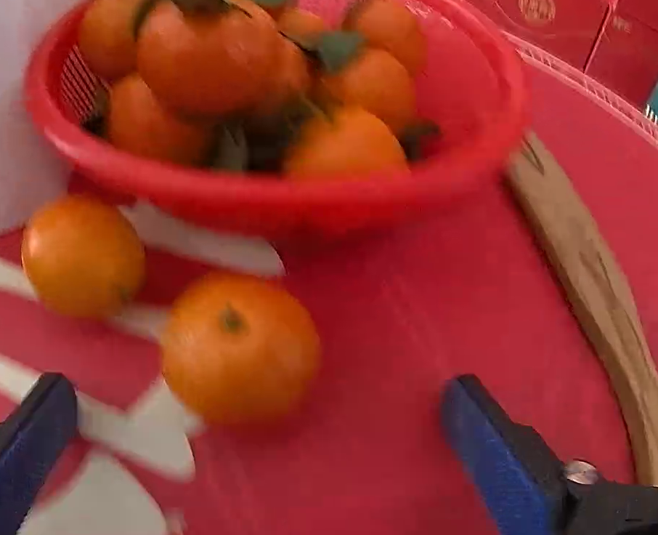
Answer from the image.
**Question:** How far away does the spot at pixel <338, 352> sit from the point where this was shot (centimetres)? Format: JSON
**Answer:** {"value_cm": 12.1}

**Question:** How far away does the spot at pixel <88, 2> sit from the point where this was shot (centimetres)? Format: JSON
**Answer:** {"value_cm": 12.5}

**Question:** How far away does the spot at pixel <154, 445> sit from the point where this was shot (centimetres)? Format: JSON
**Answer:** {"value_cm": 10.0}

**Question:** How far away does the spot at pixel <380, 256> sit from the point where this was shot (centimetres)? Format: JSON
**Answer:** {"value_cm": 14.0}

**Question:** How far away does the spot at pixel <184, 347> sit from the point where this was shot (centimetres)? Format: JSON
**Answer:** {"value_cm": 8.8}

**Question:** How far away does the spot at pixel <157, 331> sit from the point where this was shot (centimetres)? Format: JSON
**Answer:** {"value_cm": 11.6}

